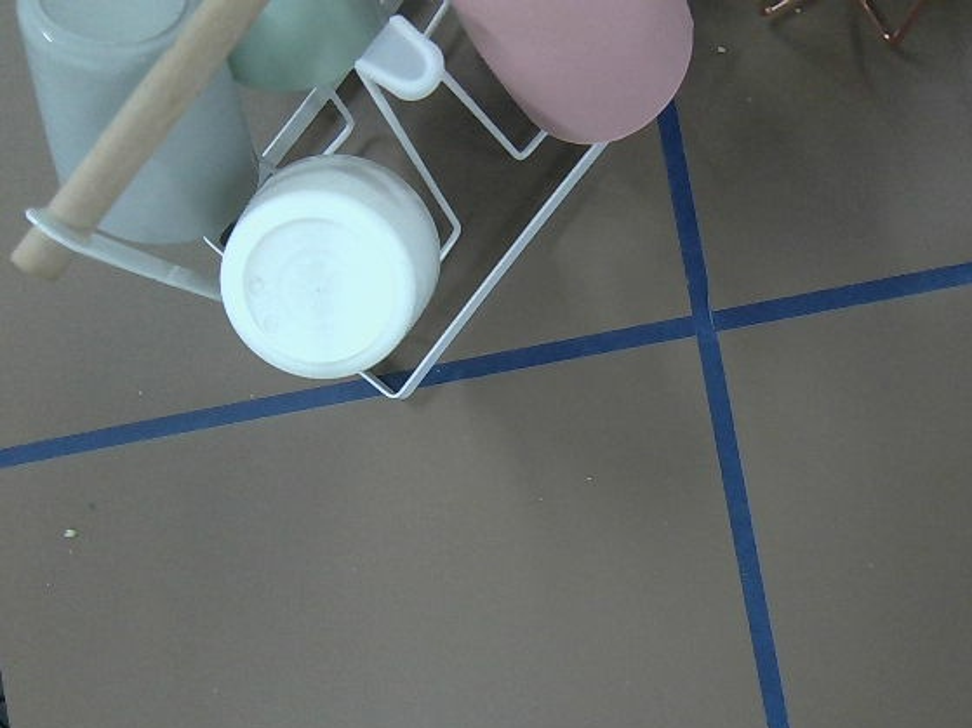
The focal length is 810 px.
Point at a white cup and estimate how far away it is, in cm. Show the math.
Location: (331, 268)
Edges: (244, 215), (417, 319)
Apparent size = sqrt((417 - 244)^2 + (319 - 215)^2) = 202 px
Physical size ≈ 5.7 cm
Depth = focal length * physical size / apparent size = 810 * 5.7 / 202 = 22.9 cm
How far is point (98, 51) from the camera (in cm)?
24.8
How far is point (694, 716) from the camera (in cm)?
38.1
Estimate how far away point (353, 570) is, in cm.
40.2
